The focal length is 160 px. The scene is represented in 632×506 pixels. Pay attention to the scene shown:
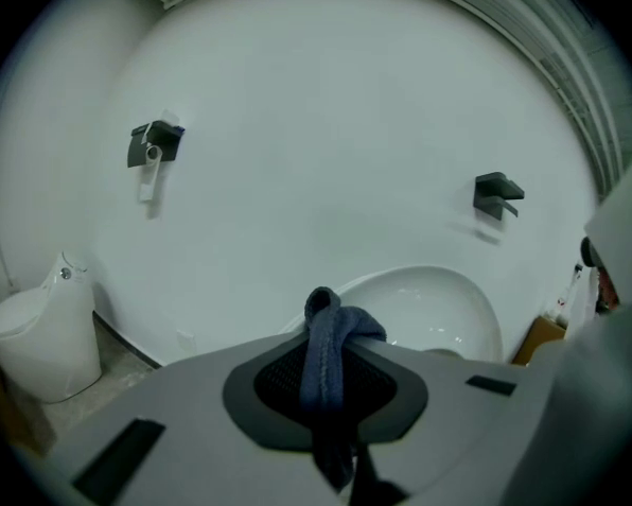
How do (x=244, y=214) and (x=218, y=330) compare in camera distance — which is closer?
(x=244, y=214)

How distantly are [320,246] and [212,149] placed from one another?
0.421m

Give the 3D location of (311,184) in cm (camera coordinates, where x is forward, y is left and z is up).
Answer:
(37.8, 1.2, 17.0)

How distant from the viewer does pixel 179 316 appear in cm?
46.3

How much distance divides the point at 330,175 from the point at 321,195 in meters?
0.055

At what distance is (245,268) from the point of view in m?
0.421

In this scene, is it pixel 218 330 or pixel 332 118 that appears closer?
pixel 332 118

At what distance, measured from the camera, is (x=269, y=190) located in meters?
0.384

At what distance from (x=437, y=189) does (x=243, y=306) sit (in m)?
0.648

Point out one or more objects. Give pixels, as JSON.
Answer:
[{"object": "dark blue woven cloth", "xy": [323, 352]}]

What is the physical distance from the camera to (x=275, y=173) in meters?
0.377

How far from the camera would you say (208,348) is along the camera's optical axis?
18.69 inches

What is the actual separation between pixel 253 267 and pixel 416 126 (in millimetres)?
604

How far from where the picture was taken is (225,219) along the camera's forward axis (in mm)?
401

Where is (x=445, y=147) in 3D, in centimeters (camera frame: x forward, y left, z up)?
(33.9, -37.8, 31.1)

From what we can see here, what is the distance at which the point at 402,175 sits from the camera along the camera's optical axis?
363mm

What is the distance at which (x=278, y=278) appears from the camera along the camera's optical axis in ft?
1.378
